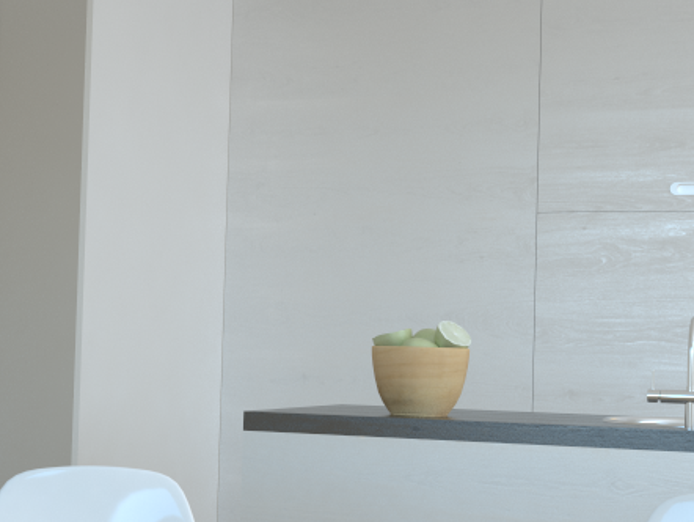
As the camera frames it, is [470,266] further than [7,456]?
No

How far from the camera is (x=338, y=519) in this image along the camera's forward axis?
2.76 m

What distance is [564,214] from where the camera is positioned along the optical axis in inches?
176

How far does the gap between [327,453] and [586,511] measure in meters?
0.53

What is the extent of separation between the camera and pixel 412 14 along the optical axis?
4.70 metres

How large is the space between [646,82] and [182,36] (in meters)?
1.50

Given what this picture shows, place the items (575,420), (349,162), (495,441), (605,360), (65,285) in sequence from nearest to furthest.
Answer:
(495,441) → (575,420) → (605,360) → (349,162) → (65,285)

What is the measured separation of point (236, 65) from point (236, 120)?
195mm

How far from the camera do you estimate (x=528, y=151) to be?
4534 millimetres

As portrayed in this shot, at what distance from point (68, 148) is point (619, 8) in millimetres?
2455

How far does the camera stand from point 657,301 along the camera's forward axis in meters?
4.36

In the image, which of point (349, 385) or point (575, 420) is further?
point (349, 385)

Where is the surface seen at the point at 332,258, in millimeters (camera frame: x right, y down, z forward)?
(-51, -7, 4734)

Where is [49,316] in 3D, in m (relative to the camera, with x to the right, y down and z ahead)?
(-1.24, 0.23, 5.78)

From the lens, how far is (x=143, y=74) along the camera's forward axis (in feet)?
14.1

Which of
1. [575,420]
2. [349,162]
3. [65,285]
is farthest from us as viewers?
[65,285]

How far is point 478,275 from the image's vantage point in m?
4.56

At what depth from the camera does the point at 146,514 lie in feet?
6.51

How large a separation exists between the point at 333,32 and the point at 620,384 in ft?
5.05

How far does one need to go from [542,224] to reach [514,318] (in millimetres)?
318

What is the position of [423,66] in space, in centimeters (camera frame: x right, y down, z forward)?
(25, -65, 468)

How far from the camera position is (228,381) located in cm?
483

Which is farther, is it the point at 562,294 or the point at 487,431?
the point at 562,294
